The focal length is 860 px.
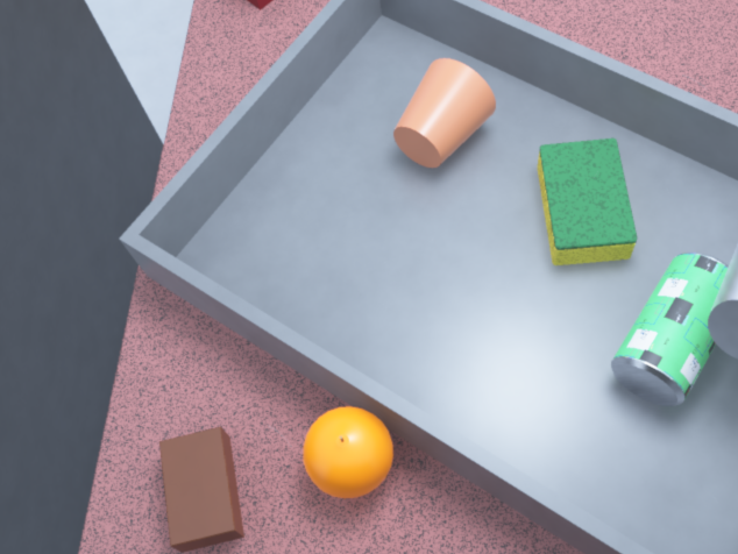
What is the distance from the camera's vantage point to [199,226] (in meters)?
0.86

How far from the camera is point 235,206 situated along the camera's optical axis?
34.13 inches

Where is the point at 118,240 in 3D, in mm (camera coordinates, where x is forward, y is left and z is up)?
(1614, 465, 68)

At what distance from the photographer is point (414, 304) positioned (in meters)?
0.80

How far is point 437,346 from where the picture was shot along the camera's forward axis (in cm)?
77.7

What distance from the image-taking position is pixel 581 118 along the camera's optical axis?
872 mm

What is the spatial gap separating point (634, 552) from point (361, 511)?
0.23 m

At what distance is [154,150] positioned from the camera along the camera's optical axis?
5.859 ft

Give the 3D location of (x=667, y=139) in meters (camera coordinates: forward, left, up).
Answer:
(0.835, -0.292, 0.135)

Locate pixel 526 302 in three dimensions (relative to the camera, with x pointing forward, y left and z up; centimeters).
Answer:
(78.7, -14.5, -2.3)

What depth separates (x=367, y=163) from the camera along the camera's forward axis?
874 millimetres

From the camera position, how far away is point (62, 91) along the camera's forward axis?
1395 millimetres

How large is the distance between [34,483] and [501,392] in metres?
0.87

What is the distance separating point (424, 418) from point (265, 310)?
21.2 cm

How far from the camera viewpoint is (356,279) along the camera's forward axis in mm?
816
